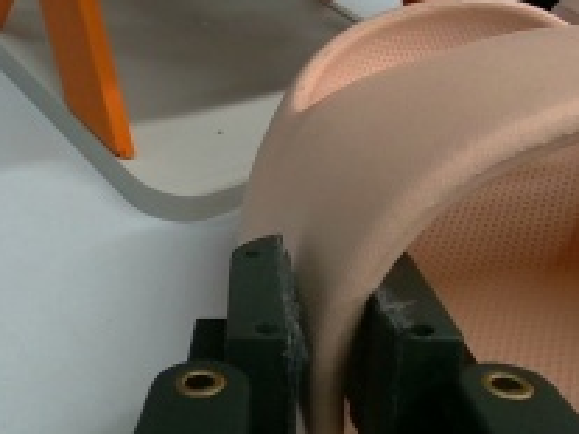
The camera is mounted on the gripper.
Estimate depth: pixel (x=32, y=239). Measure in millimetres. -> 189 mm
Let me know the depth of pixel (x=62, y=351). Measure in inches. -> 6.3 in
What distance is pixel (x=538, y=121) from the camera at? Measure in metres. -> 0.083 m
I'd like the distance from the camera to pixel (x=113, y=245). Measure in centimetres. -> 19.7 cm
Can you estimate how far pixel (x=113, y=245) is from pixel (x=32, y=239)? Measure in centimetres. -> 2.5 cm
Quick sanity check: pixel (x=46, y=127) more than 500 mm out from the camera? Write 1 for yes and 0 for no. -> 0
